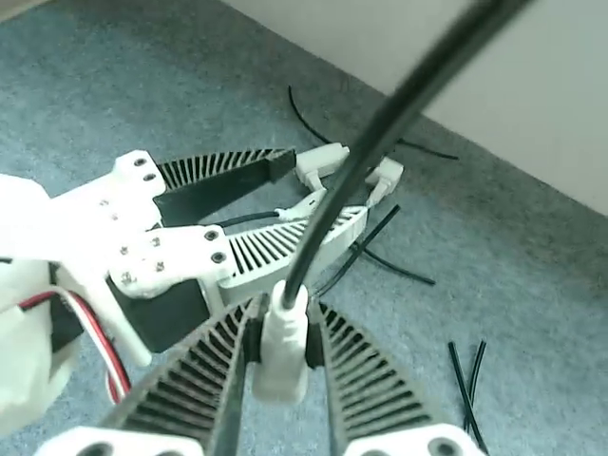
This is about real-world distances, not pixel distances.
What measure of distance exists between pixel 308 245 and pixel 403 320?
12.86 inches

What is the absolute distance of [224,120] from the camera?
478 mm

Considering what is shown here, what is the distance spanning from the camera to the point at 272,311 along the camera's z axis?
10.9 cm

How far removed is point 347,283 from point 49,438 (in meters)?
0.265

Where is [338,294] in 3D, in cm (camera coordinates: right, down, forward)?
(2.2, 6.2, 39.8)

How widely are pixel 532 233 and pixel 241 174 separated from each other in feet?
1.224

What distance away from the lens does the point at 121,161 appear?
0.176 metres

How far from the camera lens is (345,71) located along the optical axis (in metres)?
0.534

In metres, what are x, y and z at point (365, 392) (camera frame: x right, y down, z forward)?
(0.010, 0.034, 0.089)

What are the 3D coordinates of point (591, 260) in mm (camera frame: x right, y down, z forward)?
(287, 34, 448)

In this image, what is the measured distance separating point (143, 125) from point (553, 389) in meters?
0.476

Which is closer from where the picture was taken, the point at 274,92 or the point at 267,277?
the point at 267,277

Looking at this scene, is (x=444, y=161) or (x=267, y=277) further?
(x=444, y=161)

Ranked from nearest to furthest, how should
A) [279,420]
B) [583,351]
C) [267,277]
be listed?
[267,277] → [279,420] → [583,351]

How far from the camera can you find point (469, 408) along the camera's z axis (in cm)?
36.1

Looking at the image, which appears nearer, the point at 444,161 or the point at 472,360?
the point at 472,360

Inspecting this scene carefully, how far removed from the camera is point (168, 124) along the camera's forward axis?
0.467 m

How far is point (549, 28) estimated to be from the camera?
371 mm

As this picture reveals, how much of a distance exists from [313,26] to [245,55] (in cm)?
8.9

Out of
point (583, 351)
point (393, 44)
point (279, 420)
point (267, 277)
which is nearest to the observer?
point (267, 277)

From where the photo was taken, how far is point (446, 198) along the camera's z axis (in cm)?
46.4

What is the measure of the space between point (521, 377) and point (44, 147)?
508 millimetres

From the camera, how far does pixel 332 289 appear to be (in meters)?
0.400
